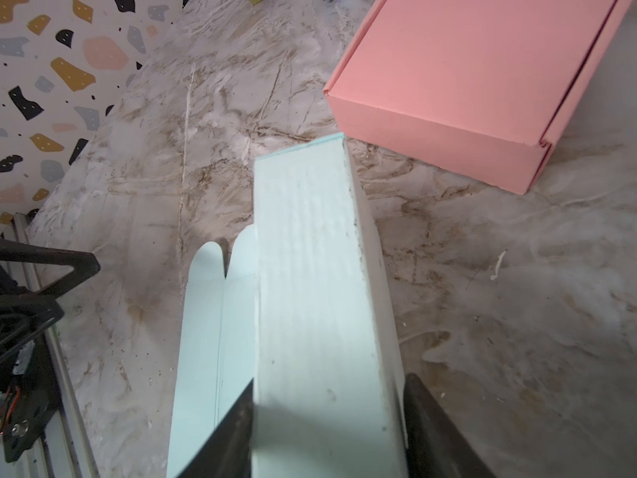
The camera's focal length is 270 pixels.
> Judging by depth only, is pixel (296, 349) nearer to the viewer than pixel (186, 87)?
(A) Yes
(B) No
A
> Assess if pixel (537, 435) is at a larger distance from the camera than pixel (607, 81).
(A) No
(B) Yes
A
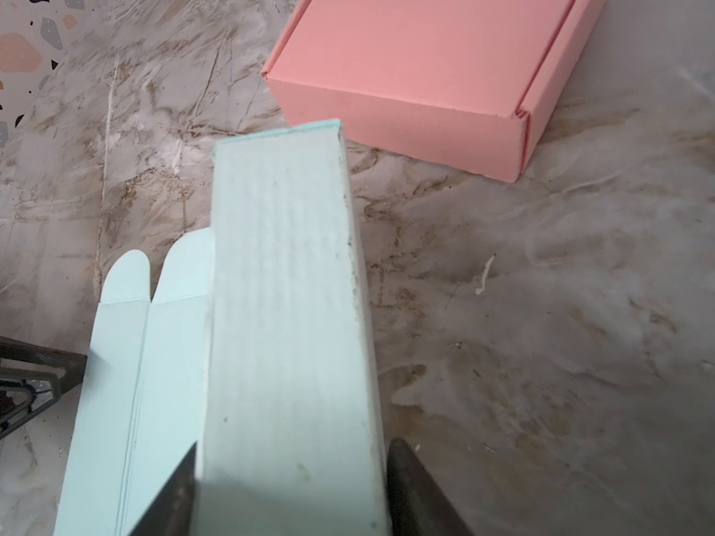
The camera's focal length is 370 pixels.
> Judging by depth only, is pixel (264, 299) nearer to the viewer than pixel (7, 341)?
(A) No
(B) Yes
B
> Assess if pixel (23, 70) is at a larger distance from the camera than pixel (627, 456).
(A) No
(B) Yes
B
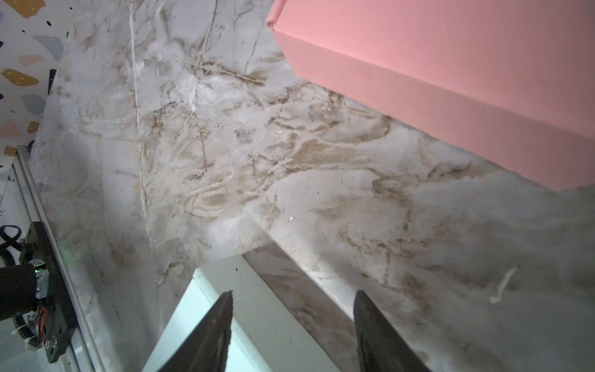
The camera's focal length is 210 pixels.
> Judging by depth only, is pixel (388, 296) nearer to the viewer than pixel (198, 135)?
(A) Yes
(B) No
A
> Assess if pixel (300, 82) is at a larger distance from the camera than pixel (356, 69).
(A) Yes
(B) No
A
